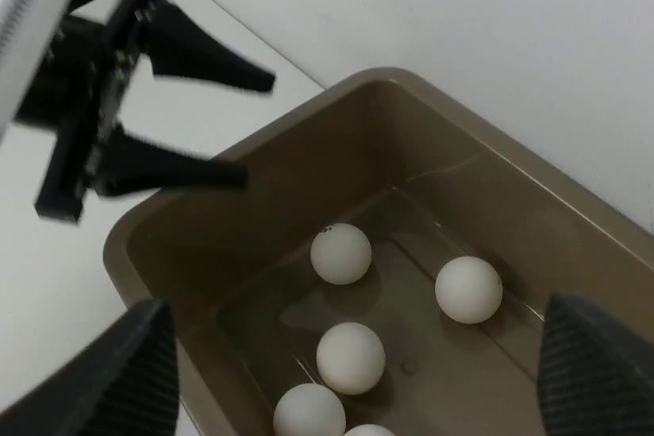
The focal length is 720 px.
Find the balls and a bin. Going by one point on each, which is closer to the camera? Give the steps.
Balls: at (349, 357), depth ~ 41.1 cm
Bin: at (255, 138), depth ~ 45.8 cm
Comparison: 41.1 < 45.8
Closer to the camera: balls
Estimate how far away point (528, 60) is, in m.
0.387
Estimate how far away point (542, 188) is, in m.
0.392
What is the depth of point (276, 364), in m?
0.453
